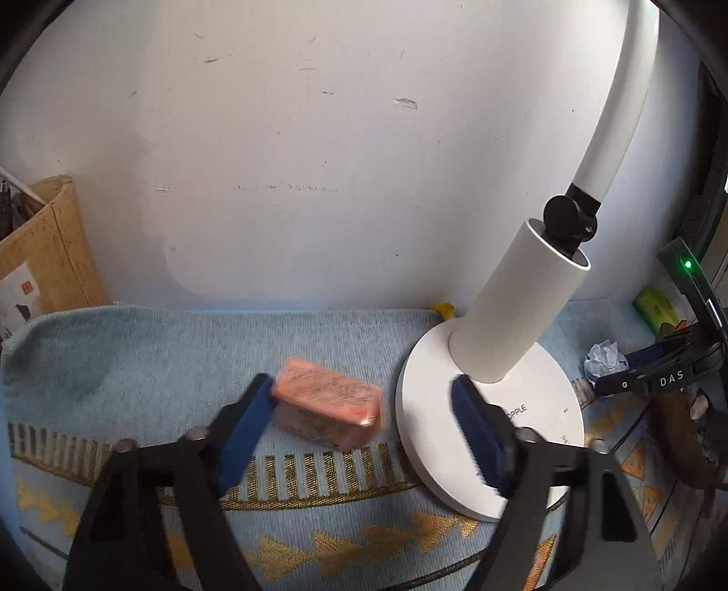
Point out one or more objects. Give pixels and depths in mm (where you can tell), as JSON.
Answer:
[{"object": "cardboard box", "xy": [45, 254]}, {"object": "orange wrapped packet", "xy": [332, 409], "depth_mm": 92}, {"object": "light-blue patterned cloth", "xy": [136, 354], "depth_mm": 135}, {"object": "paper ball", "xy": [603, 359]}]

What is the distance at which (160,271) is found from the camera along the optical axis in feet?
0.519

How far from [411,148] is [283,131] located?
0.238 ft

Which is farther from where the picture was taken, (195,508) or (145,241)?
(145,241)

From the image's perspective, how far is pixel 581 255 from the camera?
4.21 inches

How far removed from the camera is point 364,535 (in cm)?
10.0

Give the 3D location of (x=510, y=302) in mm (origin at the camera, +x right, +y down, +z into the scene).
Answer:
(74, -1, 125)

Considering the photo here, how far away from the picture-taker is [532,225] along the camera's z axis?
0.107 metres

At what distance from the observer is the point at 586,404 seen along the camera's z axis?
0.177 metres

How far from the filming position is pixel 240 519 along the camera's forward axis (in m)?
0.093

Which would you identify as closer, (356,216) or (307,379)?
(307,379)

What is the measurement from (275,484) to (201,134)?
182 millimetres

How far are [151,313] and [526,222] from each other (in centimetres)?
23.2

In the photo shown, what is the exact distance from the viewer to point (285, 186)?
145mm

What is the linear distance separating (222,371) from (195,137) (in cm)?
13.4

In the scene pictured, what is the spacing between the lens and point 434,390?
14.9cm

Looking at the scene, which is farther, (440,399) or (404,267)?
(404,267)

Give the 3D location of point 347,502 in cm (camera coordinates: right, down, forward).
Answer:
(-0.7, 9.7, 11.1)
